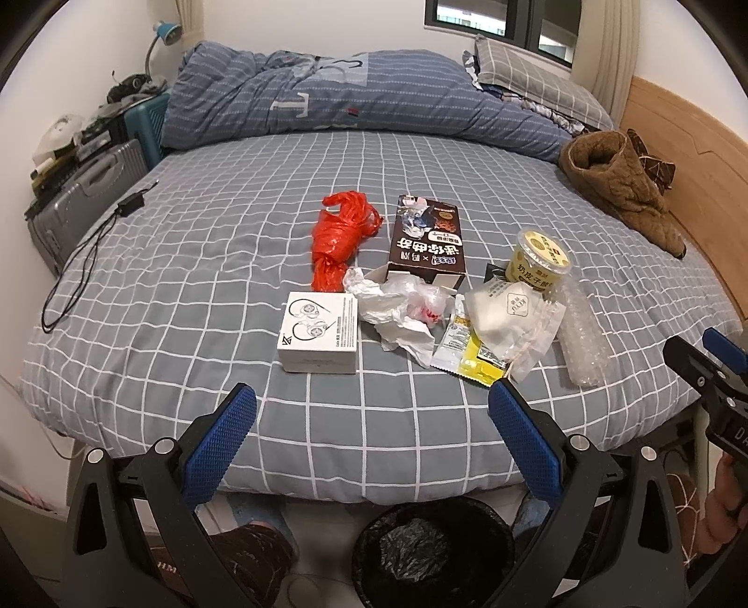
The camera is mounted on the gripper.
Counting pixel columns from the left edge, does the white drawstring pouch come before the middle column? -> no
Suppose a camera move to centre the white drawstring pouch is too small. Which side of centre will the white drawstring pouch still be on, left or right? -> right
